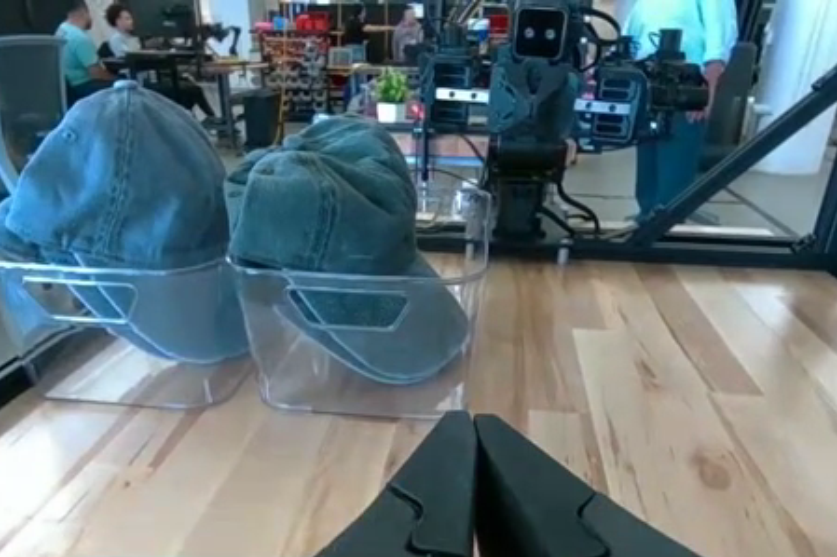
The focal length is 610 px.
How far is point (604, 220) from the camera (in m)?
0.75
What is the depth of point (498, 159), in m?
0.66
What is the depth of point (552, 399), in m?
0.42
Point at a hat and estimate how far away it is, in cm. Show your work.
Location: (317, 192)
Edges: (289, 137), (385, 382)
Apparent size = sqrt((385 - 289)^2 + (382 - 137)^2) = 263 px
True size: about 18.5 cm
Distance = focal length * true size / apparent size = 610 * 18.5 / 263 = 42.9 cm
